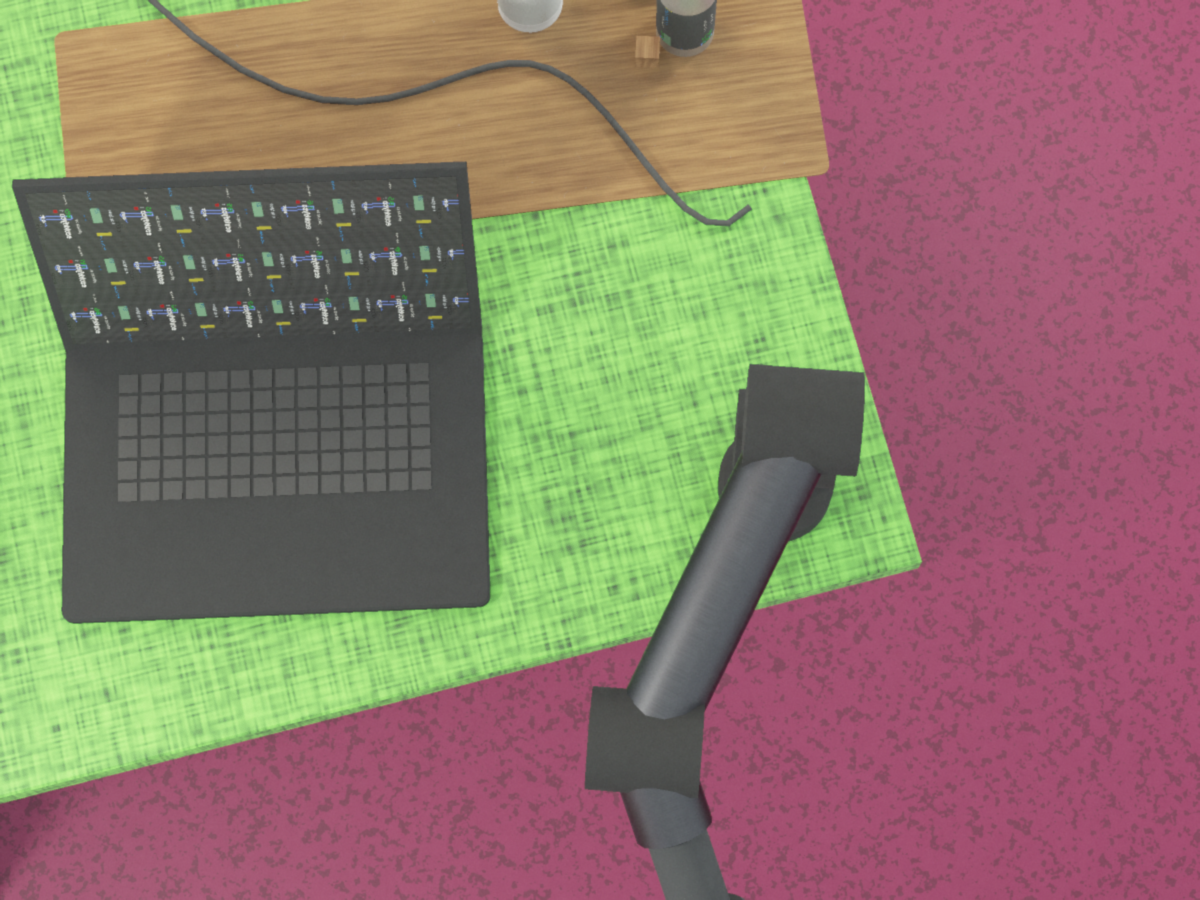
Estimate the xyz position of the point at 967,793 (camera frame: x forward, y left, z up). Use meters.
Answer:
(2.723, -0.391, -0.366)

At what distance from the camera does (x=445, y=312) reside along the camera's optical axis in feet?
7.068

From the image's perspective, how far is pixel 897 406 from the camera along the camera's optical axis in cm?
283.7

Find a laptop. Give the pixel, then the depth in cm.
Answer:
(267,390), 217.0 cm

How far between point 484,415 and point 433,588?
0.510 ft

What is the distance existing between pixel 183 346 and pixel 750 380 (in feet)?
2.062

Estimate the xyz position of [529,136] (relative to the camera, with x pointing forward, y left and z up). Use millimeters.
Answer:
(2240, 62, 275)

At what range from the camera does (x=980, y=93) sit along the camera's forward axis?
2.935 metres

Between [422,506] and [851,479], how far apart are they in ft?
1.188

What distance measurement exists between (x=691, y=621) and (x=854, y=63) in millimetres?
1326

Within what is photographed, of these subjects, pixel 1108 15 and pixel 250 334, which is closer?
pixel 250 334

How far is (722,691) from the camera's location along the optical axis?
275.4 cm

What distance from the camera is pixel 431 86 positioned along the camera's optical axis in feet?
7.373

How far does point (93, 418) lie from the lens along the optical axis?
216.4 cm

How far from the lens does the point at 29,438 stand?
7.128 feet

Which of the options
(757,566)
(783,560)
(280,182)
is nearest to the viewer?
(757,566)

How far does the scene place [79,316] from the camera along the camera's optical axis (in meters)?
2.141

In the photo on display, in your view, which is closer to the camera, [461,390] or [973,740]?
[461,390]
